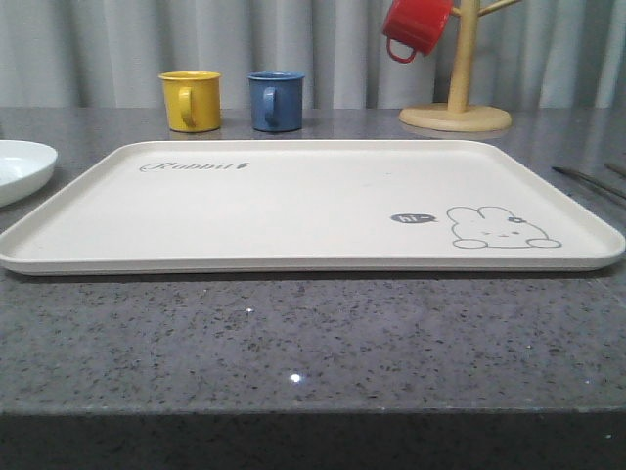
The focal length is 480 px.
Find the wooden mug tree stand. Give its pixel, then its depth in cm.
(458, 115), 66.7 cm
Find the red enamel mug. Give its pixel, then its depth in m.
(422, 25), 0.609 m
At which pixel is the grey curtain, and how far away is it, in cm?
(533, 54), 81.1 cm
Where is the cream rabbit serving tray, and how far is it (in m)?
(531, 219), 0.346 m
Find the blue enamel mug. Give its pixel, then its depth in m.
(277, 97), 0.591 m
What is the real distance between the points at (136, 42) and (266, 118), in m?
0.300
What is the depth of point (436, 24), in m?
0.607
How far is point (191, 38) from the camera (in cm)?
80.2
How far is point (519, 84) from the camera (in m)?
0.824
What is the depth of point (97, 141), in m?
0.867
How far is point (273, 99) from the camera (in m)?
0.580
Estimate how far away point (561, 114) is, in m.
0.777
